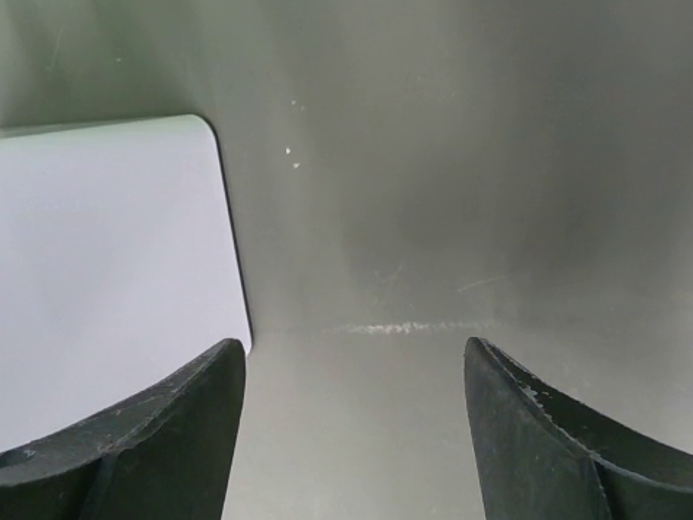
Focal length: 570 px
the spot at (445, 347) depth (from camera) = 17.2 cm
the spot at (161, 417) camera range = 9.2 cm
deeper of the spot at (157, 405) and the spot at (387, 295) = The spot at (387, 295)
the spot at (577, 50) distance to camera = 12.7 cm
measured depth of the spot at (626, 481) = 6.0 cm
